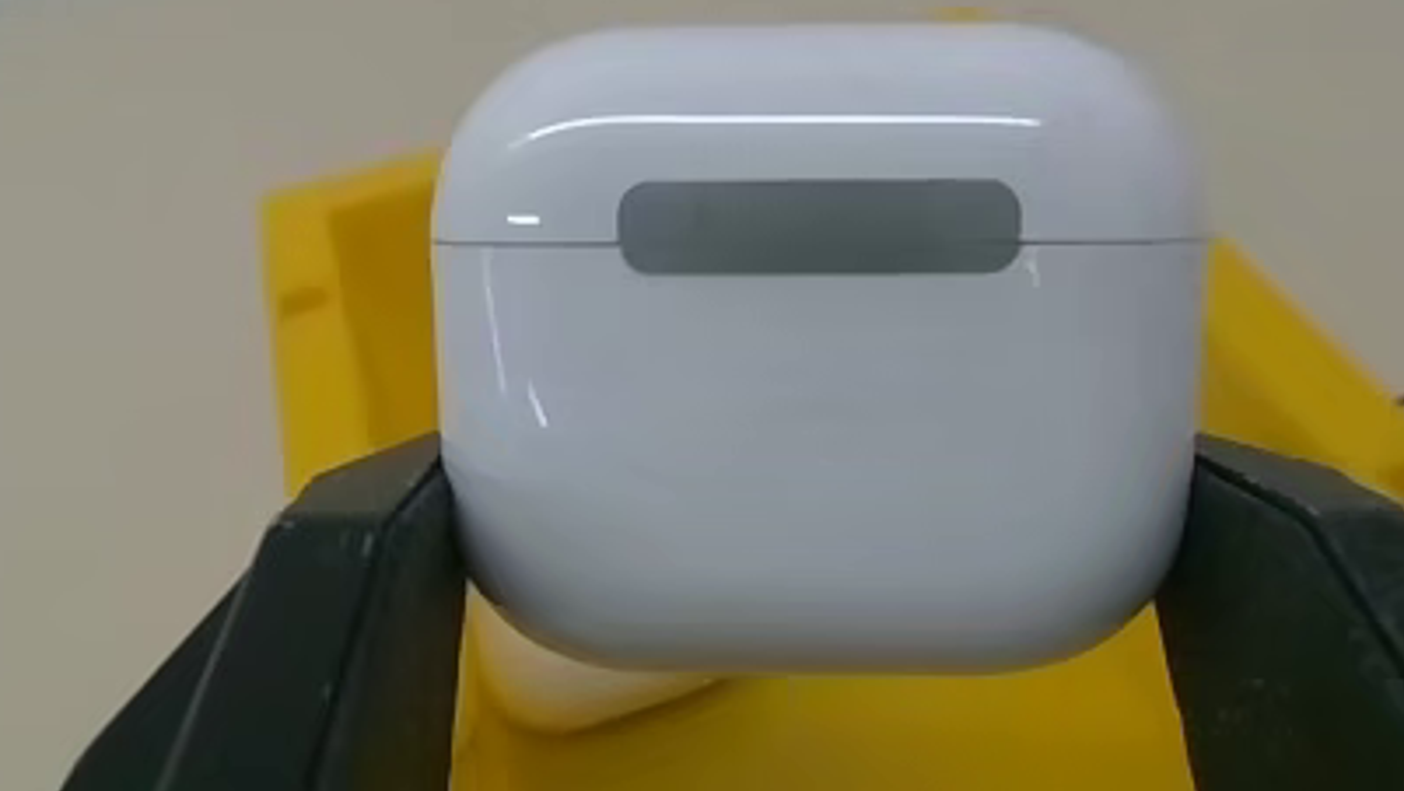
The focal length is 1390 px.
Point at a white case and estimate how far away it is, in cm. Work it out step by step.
Pixel: (821, 313)
Edge pixels: (439, 348), (1199, 348)
Span in the image = 1199 - 439 = 760 px
Physical span ≈ 4.8 cm
Depth = focal length × physical span / span in the image = 1390 × 4.8 / 760 = 8.8 cm
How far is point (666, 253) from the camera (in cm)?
8.6
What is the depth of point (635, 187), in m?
0.086
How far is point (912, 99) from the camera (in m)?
0.085
